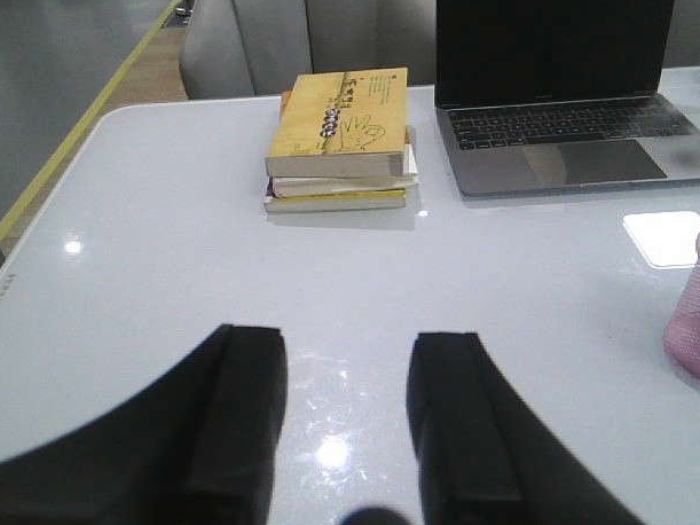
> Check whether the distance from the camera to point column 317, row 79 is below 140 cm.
yes
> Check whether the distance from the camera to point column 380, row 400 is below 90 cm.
yes
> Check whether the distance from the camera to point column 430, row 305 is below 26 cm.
no
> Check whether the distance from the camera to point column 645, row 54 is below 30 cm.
no
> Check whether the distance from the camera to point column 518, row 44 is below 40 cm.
no
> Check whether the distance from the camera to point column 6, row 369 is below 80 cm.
yes
